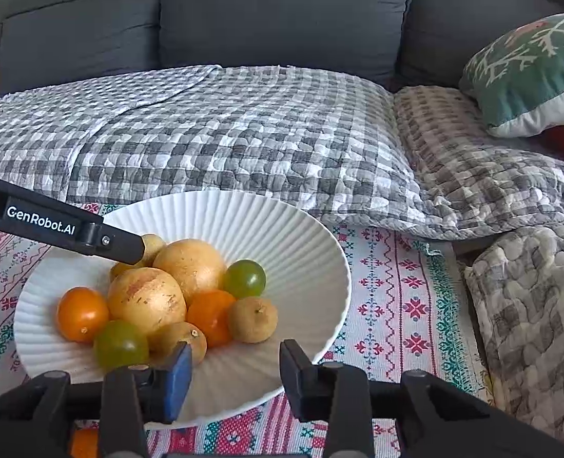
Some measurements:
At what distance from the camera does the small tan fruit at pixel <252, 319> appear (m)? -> It's about 0.201m away.
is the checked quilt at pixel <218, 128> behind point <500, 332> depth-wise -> yes
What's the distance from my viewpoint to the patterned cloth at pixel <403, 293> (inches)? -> It's 10.2in away.
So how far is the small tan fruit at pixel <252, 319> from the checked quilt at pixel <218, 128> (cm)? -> About 25.5cm apart.
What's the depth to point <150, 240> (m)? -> 0.258m from the camera.
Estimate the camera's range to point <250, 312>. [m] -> Somewhere near 0.203m.
